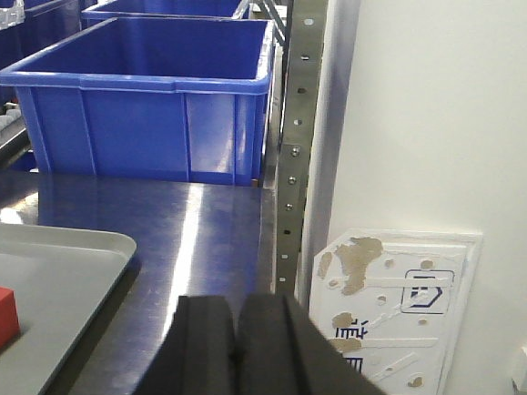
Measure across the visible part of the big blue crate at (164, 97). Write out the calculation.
True span ≈ 33.0 cm
Edge pixels: (15, 88), (263, 103)
Span in the image = √((263 − 15)² + (103 − 88)²) = 248 px
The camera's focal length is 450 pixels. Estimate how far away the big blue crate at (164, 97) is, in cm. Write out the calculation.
Distance = focal length × true span ÷ span in the image = 450 × 33.0 ÷ 248 = 59.9 cm
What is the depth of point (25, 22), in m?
1.023
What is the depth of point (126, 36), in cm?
100.8
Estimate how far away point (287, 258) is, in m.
0.834
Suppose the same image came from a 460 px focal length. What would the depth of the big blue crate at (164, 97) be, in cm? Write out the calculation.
Distance = focal length × true span ÷ span in the image = 460 × 33.0 ÷ 248 = 61.2 cm
